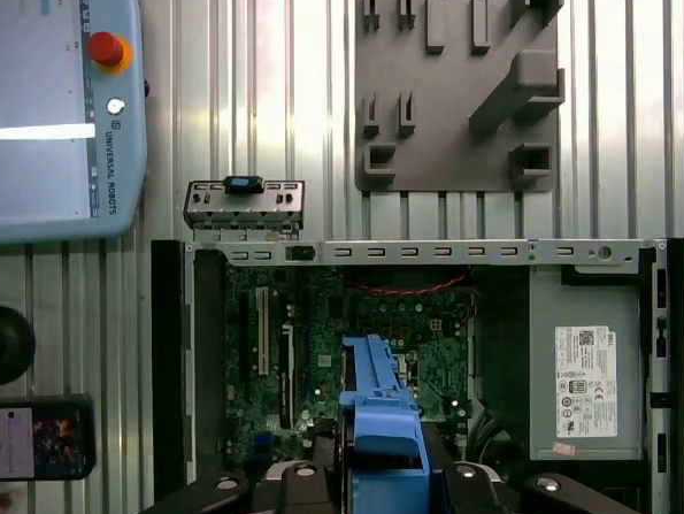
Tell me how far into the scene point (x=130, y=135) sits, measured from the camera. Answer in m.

0.434 metres.

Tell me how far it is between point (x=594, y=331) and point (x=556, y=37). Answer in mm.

326 millimetres.

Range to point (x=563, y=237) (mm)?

469 millimetres.

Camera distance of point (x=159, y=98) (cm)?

48.0 centimetres.

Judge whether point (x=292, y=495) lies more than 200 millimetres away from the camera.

No.

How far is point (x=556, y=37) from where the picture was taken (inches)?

18.4 inches.

